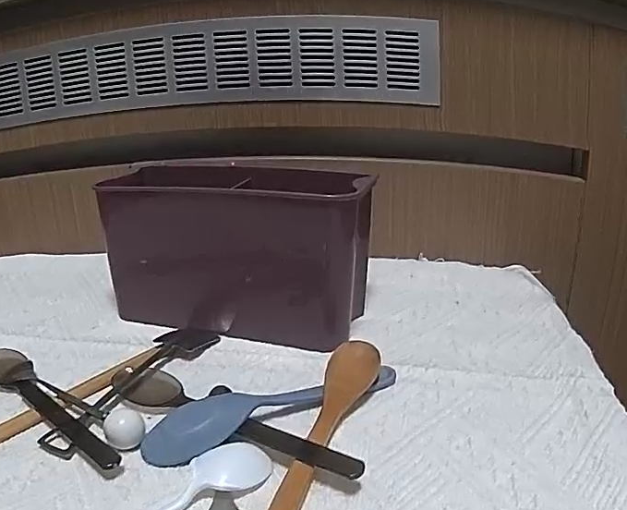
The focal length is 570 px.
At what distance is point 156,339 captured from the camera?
0.362 meters

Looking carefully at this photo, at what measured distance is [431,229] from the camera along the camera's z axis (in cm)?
53.3

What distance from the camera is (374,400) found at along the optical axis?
31.5 centimetres

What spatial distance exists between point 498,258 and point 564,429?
0.265m

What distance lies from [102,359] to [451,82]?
0.371 meters

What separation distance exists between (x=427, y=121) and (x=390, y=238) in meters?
0.117

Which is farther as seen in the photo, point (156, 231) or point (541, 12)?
point (541, 12)

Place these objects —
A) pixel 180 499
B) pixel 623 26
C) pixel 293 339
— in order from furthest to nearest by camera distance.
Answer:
1. pixel 623 26
2. pixel 293 339
3. pixel 180 499

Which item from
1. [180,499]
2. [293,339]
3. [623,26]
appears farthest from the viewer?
[623,26]

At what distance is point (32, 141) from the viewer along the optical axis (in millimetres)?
511

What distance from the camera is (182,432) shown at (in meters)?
0.262

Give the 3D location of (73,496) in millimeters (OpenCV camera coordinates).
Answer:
(-111, 110, 231)

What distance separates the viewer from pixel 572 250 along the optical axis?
1.739ft

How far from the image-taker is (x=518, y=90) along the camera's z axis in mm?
486

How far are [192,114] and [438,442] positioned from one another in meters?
0.360

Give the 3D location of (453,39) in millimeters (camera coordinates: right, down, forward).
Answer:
(128, -195, 475)

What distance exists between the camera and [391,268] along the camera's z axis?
513 millimetres

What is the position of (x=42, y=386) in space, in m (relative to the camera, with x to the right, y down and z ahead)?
(-0.167, 0.077, 0.316)

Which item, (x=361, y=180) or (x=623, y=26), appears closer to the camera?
(x=361, y=180)

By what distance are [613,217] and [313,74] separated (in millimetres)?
316

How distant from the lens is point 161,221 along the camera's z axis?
367 mm

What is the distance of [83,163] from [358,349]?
13.88 inches
